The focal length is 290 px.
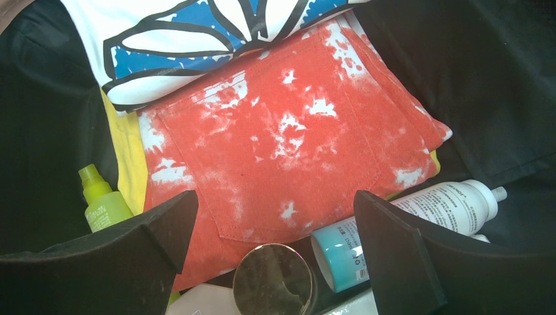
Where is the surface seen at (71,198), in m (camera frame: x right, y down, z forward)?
(-0.195, 0.036, 0.265)

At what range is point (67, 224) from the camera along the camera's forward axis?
0.25 metres

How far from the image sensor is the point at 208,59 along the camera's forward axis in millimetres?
230

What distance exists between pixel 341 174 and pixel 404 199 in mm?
50

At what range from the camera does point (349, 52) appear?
0.24 metres

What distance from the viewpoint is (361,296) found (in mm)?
195

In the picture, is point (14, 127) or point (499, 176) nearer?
point (499, 176)

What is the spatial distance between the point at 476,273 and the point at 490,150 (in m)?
0.20

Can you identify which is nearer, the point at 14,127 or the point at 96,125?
the point at 14,127

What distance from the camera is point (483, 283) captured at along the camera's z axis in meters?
0.06

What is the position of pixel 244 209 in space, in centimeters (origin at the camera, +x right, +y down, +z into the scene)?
(-2.5, 3.7, 21.3)

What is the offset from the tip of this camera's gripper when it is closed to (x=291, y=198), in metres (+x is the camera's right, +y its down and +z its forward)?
(0.012, 0.010, 0.065)

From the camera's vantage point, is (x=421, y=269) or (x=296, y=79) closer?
(x=421, y=269)

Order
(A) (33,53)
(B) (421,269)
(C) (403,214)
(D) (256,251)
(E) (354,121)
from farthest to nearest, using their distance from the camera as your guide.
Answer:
(A) (33,53)
(E) (354,121)
(D) (256,251)
(C) (403,214)
(B) (421,269)

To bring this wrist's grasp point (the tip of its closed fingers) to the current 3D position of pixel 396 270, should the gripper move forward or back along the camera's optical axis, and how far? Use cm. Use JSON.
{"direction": "back", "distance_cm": 5.3}

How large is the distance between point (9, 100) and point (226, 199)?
9.00 inches

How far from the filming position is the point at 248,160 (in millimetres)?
229

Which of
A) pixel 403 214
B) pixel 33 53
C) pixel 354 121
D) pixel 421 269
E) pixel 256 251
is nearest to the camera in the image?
pixel 421 269

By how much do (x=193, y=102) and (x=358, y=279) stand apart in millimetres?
191

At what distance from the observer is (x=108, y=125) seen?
0.30m

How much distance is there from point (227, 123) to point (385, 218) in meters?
0.17

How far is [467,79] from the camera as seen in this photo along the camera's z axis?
0.705 feet

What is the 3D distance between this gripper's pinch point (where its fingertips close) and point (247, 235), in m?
0.07

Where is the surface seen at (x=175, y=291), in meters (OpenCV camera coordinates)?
(-0.074, 0.093, 0.201)

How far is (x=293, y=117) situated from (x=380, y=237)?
0.467 ft

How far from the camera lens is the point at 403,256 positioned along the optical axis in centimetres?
9.1

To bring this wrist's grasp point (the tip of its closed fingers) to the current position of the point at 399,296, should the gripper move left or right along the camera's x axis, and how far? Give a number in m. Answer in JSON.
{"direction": "right", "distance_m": 0.042}
